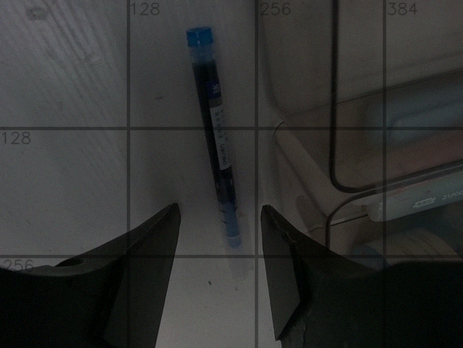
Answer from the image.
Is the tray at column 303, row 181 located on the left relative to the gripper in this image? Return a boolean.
False
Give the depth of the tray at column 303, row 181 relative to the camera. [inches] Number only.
5.9
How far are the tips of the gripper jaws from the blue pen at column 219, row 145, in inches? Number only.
1.6
